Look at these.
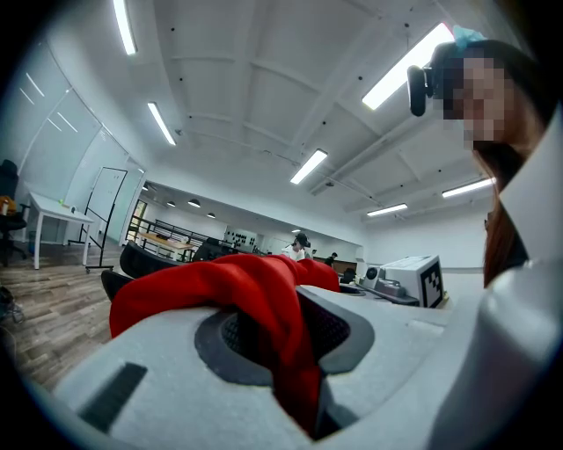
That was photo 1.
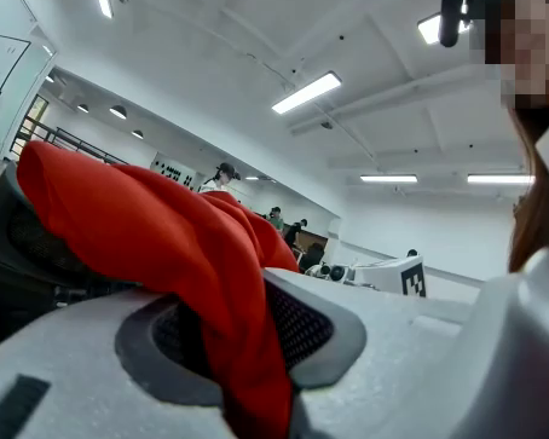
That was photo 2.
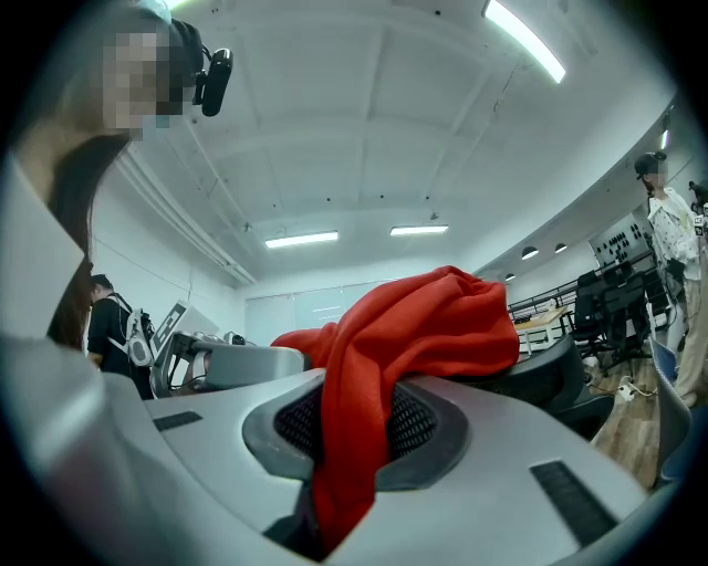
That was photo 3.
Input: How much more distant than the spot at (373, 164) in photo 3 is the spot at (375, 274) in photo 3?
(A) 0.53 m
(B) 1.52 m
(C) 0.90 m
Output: B
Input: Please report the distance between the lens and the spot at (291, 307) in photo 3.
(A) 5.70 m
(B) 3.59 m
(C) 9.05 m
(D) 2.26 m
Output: B
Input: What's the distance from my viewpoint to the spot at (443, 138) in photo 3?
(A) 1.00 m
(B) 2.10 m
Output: B
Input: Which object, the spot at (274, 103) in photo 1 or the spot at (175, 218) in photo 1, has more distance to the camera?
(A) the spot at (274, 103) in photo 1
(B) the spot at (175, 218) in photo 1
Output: B
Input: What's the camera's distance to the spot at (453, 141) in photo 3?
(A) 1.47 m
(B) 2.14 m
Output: B
